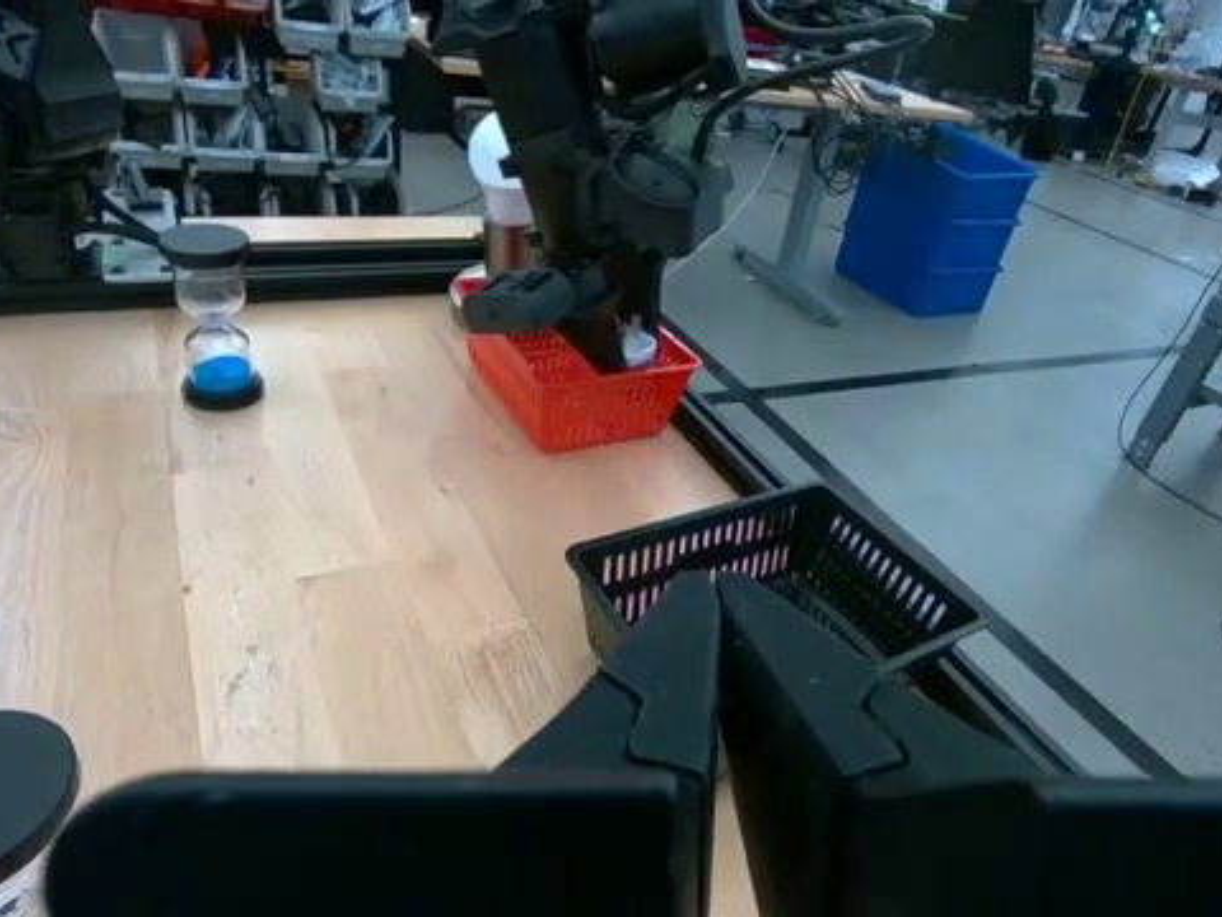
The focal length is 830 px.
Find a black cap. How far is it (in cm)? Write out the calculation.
Location: (204, 245)
Opposite edges: (159, 247), (248, 247)
Apparent span = 248 − 159 = 89 px
Physical span ≈ 4.5 cm
Distance = focal length × physical span / apparent span = 830 × 4.5 / 89 = 42.0 cm
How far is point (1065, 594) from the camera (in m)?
1.83
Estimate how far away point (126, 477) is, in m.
0.43
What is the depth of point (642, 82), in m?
0.41
